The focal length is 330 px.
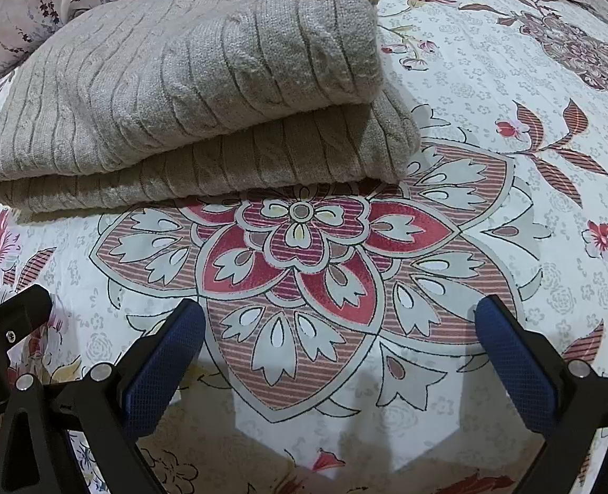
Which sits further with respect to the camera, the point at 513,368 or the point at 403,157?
the point at 403,157

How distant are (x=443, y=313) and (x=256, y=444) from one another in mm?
77

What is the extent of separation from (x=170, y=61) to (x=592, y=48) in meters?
0.35

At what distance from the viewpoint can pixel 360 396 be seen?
95 mm

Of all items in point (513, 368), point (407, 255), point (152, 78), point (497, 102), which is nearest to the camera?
point (513, 368)

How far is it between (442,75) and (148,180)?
0.16m

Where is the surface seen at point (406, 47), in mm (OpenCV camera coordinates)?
(61, -122, 166)

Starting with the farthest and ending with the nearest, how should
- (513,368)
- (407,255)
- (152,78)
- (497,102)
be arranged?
(497,102) → (407,255) → (152,78) → (513,368)

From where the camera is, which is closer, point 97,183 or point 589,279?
point 589,279

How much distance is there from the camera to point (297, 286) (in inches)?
4.46

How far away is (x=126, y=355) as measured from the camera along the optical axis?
0.07 metres

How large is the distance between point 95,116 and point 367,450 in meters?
0.15

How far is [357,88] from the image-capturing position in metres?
0.09

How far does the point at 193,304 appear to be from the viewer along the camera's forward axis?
0.337ft

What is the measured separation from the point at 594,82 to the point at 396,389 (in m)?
0.27

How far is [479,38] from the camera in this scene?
0.557ft

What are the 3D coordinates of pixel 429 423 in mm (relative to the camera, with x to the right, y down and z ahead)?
(38, 58, 87)

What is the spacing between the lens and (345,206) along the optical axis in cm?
12.4

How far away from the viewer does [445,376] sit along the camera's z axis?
94 millimetres

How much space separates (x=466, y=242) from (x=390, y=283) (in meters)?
0.03

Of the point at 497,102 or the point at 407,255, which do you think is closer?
the point at 407,255

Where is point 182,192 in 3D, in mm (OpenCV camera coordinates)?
(-50, -21, 126)

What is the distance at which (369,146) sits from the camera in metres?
0.11
